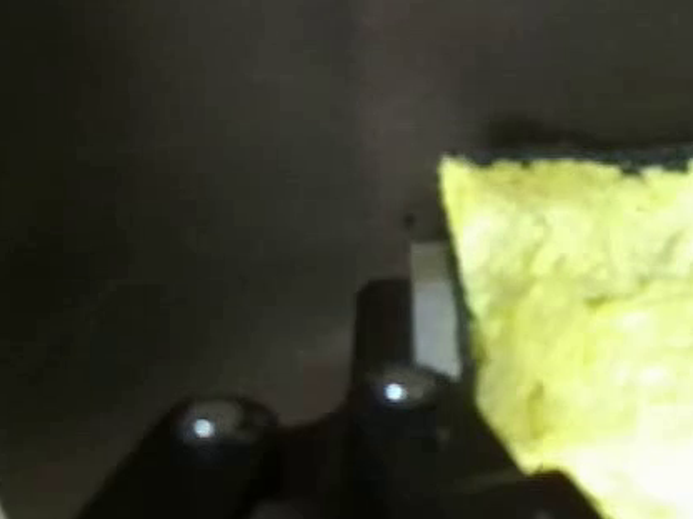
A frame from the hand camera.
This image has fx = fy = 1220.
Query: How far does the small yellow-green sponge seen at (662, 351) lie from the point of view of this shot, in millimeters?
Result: Approximately 148 mm
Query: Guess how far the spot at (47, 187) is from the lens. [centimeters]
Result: Approximately 13.7 cm
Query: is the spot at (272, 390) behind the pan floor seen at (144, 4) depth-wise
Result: Yep
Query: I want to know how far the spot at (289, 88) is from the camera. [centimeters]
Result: Approximately 16.0 cm
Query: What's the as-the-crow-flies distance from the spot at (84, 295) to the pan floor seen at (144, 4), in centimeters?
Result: Approximately 3.5 cm
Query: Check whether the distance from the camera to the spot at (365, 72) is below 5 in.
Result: Nope
